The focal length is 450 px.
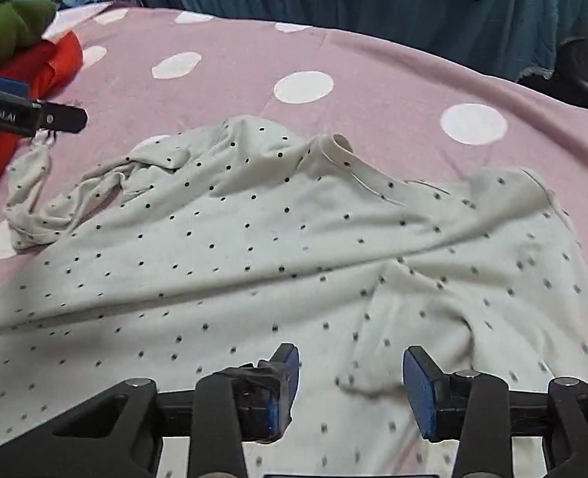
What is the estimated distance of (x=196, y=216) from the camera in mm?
423

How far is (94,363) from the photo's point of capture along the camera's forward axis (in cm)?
34.5

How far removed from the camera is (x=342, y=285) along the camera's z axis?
33.8 centimetres

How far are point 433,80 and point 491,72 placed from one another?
494mm

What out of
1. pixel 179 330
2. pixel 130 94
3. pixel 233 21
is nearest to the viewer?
pixel 179 330

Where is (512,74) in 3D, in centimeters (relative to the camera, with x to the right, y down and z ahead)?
(47.1, -36.7, 86.3)

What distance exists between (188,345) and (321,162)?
0.195 meters

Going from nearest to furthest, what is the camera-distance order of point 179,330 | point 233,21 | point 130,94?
point 179,330, point 130,94, point 233,21

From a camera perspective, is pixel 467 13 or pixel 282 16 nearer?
pixel 467 13

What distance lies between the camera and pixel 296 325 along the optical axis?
0.333 m

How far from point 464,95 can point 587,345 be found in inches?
12.17

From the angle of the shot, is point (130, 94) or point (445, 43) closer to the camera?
point (130, 94)

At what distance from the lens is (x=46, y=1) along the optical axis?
21.17 inches

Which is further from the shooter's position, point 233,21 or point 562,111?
point 233,21

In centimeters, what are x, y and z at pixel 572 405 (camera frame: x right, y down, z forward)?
(5.1, 3.2, 6.9)

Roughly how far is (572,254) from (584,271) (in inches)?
0.71

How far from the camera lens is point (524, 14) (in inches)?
29.38

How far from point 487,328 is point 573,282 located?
82mm

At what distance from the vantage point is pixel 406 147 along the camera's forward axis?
1.379 feet

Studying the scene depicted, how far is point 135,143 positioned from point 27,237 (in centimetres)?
16.9

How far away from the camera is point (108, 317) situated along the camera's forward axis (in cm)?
37.0

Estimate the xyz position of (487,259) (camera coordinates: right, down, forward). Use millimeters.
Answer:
(145, 15, 318)

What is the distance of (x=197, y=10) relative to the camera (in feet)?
4.835
